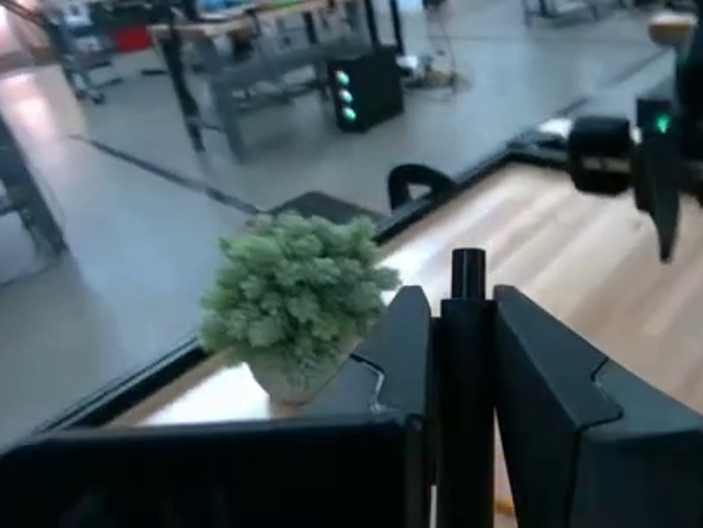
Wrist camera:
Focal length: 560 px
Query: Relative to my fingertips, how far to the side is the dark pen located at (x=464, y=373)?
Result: 0.003 meters to the left
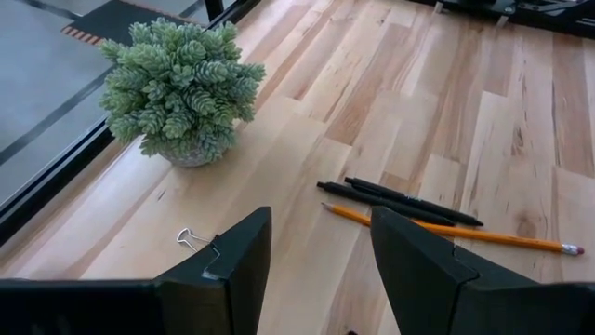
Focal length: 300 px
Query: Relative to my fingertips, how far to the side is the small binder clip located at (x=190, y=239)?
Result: 0.120 meters to the left
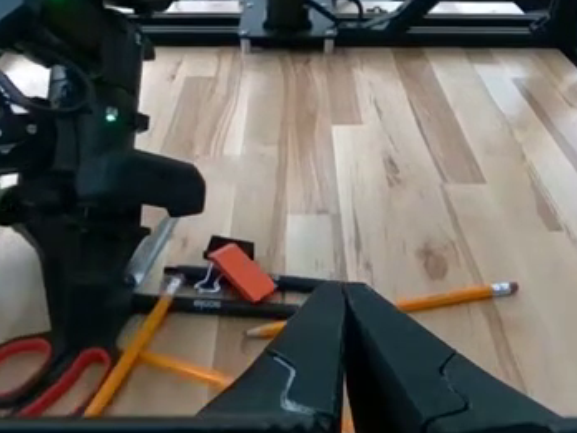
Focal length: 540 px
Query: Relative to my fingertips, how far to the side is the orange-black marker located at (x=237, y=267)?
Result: 0.055 meters to the left
